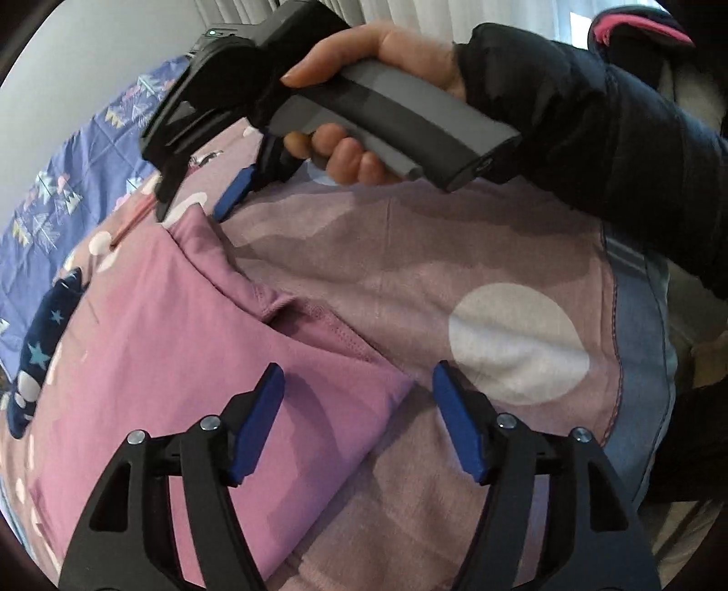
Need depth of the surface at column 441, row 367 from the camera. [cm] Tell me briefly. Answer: 11 centimetres, roughly.
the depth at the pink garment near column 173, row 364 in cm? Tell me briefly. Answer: About 15 centimetres.
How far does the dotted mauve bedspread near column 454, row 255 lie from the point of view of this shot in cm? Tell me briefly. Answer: Estimated at 15 centimetres.
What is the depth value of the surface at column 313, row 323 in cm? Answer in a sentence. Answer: I'd say 14 centimetres.
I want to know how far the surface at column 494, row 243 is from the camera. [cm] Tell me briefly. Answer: Roughly 15 centimetres.
